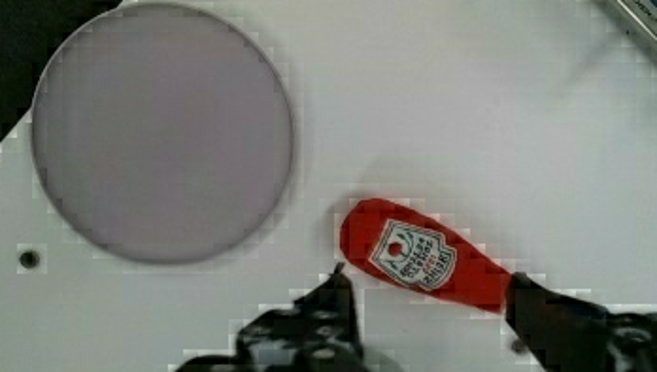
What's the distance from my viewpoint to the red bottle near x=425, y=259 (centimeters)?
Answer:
~51.5cm
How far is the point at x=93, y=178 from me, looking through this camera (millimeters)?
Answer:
~511mm
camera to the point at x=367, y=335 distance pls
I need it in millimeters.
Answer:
~555mm
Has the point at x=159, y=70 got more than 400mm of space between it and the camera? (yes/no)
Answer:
Yes
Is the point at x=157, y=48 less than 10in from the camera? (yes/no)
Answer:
No
